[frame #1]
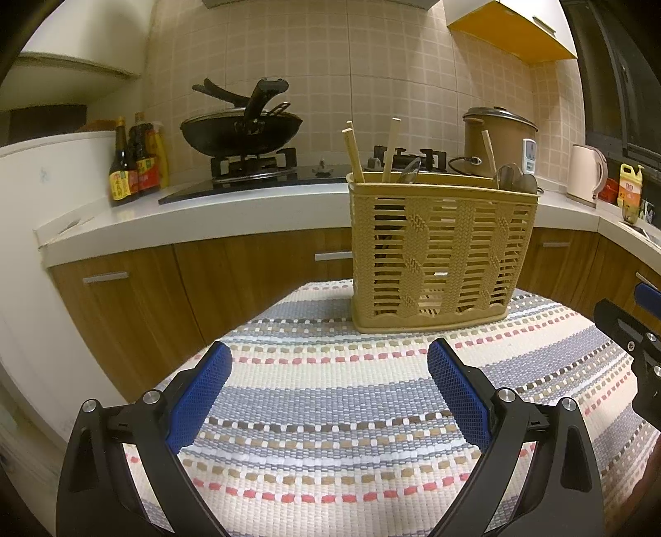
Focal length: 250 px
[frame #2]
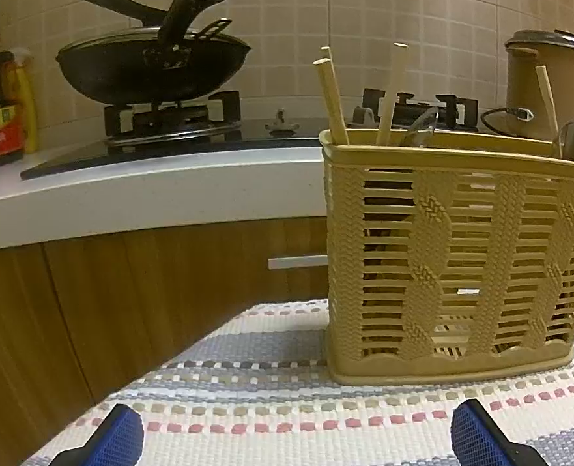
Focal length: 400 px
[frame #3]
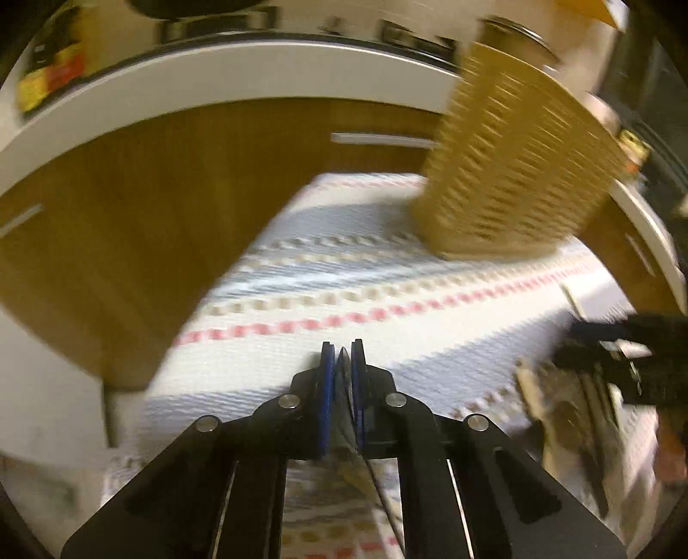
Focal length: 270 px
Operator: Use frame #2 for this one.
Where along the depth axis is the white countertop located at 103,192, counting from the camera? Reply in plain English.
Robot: In camera coordinates, the white countertop located at 103,192 has a depth of 320 mm.
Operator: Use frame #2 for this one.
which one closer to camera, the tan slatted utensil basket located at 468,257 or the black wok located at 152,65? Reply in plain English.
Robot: Checking the tan slatted utensil basket located at 468,257 against the black wok located at 152,65, the one with less depth is the tan slatted utensil basket.
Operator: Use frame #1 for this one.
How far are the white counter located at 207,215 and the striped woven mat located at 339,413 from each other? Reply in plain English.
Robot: From the white counter located at 207,215 to the striped woven mat located at 339,413 it is 292 mm.
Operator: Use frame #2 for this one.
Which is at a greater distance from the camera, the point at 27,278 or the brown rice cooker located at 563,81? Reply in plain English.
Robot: Given the point at 27,278 and the brown rice cooker located at 563,81, the farther one from the lens is the brown rice cooker located at 563,81.
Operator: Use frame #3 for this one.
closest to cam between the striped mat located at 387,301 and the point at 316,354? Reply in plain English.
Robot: Comparing the striped mat located at 387,301 and the point at 316,354, the smaller distance from the camera belongs to the point at 316,354.
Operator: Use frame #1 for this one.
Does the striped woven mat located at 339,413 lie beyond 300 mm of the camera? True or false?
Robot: false
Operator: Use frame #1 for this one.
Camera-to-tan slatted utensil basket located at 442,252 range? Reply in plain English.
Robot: Measured from the camera, the tan slatted utensil basket located at 442,252 is 198 mm away.
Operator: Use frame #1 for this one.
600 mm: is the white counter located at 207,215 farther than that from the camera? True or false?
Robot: false
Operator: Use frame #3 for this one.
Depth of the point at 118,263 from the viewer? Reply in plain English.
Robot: The point at 118,263 is at a depth of 248 mm.
